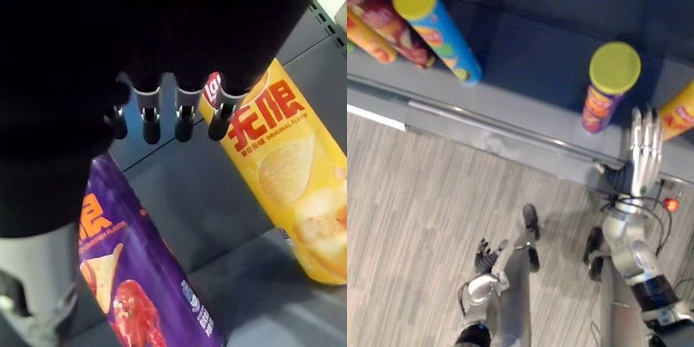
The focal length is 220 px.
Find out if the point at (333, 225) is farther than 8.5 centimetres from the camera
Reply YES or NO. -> YES
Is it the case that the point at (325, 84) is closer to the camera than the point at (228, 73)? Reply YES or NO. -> NO
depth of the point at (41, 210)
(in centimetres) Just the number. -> 6.0
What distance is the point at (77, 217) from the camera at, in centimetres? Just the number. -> 7.3
